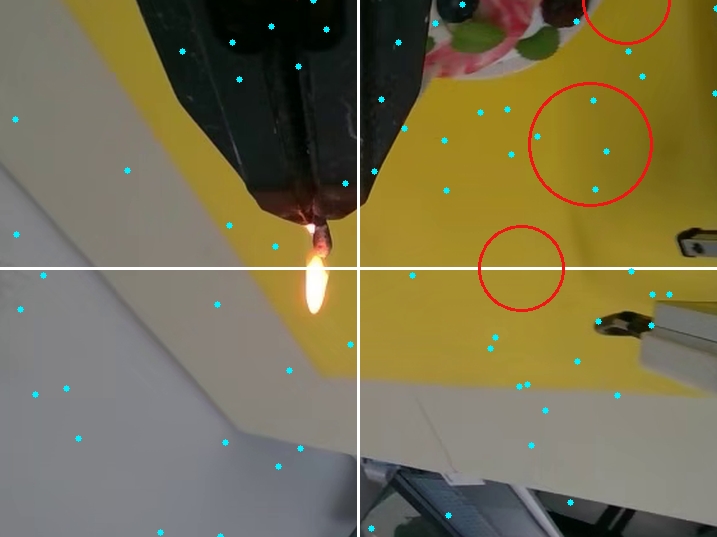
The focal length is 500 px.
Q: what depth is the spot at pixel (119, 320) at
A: about 28.0 in
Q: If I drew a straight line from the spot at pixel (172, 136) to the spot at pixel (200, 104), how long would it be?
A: about 14.4 in
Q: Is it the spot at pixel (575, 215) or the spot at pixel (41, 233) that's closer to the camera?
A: the spot at pixel (575, 215)
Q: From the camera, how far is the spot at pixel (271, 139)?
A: about 2.7 in
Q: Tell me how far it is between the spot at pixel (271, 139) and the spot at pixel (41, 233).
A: about 26.5 in
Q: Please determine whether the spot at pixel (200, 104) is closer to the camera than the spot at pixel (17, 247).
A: yes
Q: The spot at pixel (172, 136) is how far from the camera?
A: about 15.6 in
